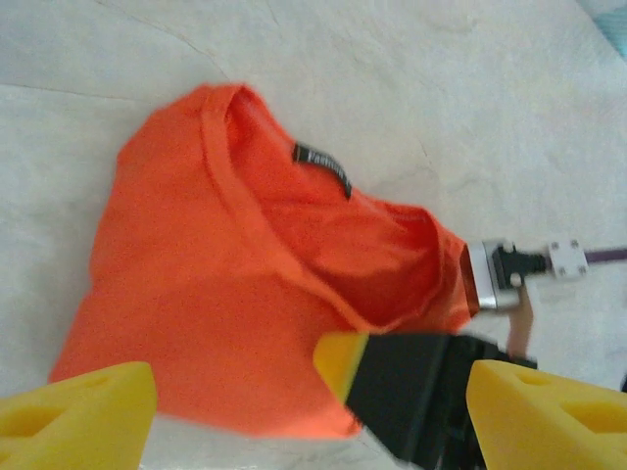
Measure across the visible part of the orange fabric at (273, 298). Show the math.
Actual size ≈ 15.9 cm
Edge pixels: (233, 429), (315, 166)
Size in the image = sqrt((315 - 233)^2 + (429 - 166)^2) = 275 px
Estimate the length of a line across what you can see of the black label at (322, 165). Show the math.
Actual size ≈ 4.5 cm
Edge pixels: (295, 146), (350, 185)
Size in the image = sqrt((350 - 295)^2 + (185 - 146)^2) = 67 px
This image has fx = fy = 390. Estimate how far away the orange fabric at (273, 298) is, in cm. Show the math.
Depth = focal length * actual size / size in the image = 390 * 15.9 / 275 = 22.5 cm
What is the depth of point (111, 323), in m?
0.179
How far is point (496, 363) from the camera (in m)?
0.085
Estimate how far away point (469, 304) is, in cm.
22.0
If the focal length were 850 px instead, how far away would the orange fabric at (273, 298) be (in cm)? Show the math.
Depth = focal length * actual size / size in the image = 850 * 15.9 / 275 = 49.1 cm
